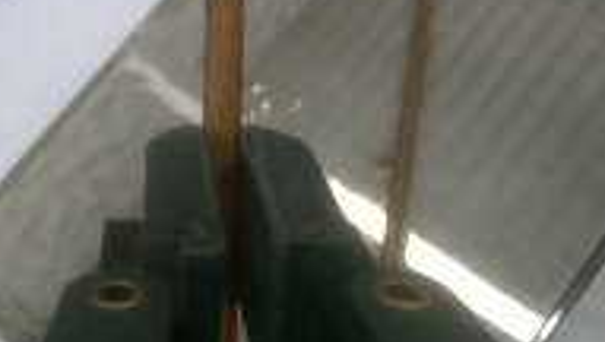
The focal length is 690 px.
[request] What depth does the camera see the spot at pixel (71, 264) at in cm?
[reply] About 27.0 cm.
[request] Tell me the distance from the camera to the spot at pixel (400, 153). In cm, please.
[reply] I'd say 27.6 cm.
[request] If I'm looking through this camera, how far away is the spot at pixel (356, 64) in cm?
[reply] Roughly 29.6 cm.
